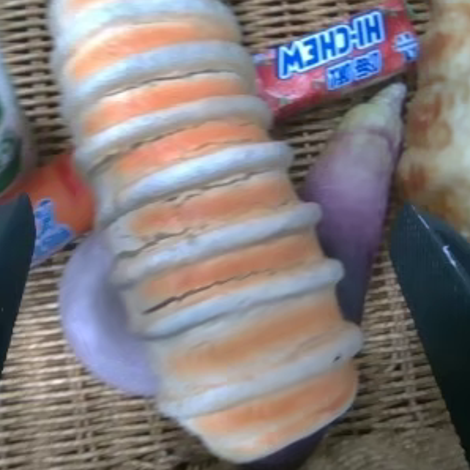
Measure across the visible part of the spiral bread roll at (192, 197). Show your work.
Real size ≈ 5.9 cm
Edge pixels: (103, 230), (291, 161)
Apparent size = √((291 − 103)² + (230 − 161)²) = 200 px
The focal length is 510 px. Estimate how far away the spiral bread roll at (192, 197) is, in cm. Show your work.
Depth = focal length × real size / apparent size = 510 × 5.9 / 200 = 15.0 cm
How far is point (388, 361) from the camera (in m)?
0.220
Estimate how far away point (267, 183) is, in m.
0.144
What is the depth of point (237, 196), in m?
0.141
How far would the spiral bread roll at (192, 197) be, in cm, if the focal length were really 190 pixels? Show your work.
Depth = focal length × real size / apparent size = 190 × 5.9 / 200 = 5.6 cm
